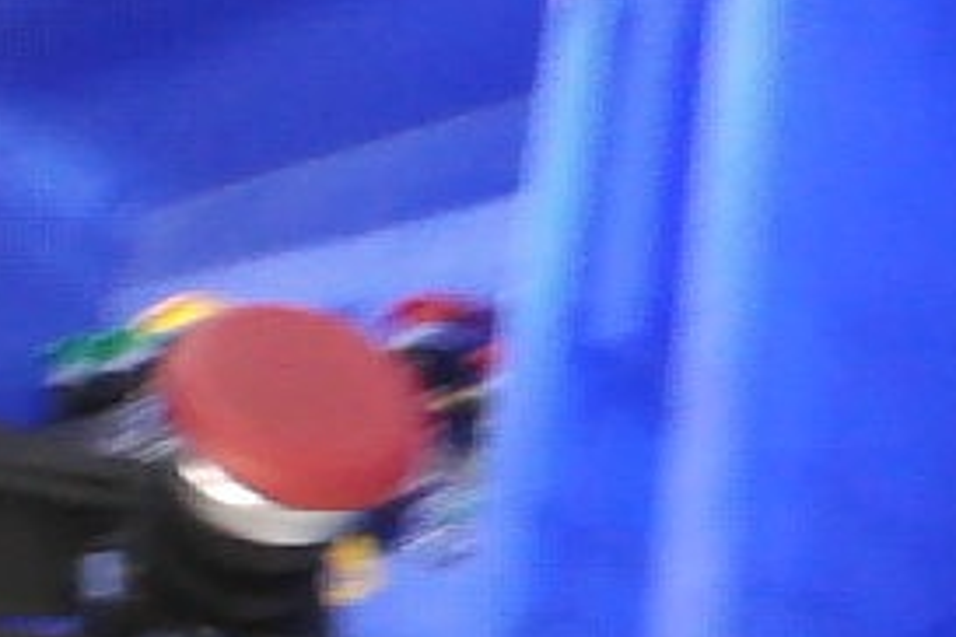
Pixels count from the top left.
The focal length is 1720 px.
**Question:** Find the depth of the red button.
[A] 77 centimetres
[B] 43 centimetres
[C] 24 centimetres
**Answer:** C

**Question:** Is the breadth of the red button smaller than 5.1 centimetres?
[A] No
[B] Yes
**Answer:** B

